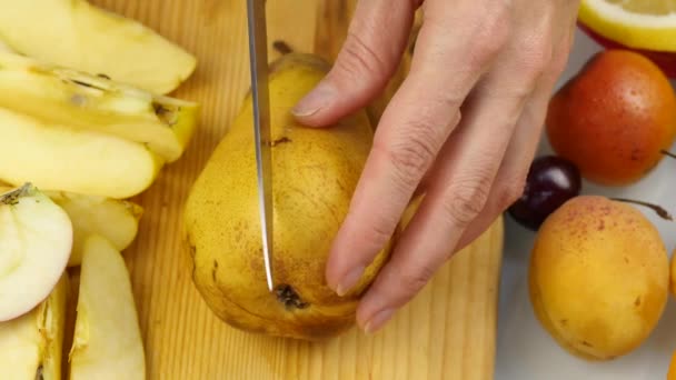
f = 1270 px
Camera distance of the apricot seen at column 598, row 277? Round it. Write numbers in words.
sixteen inches

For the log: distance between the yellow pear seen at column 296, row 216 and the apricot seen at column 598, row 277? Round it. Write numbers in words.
four inches

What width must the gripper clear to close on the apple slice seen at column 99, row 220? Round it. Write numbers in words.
one inch

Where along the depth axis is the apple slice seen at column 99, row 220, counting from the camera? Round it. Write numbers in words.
sixteen inches

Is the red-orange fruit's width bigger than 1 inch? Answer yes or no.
yes

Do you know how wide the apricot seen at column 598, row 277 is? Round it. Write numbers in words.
two inches

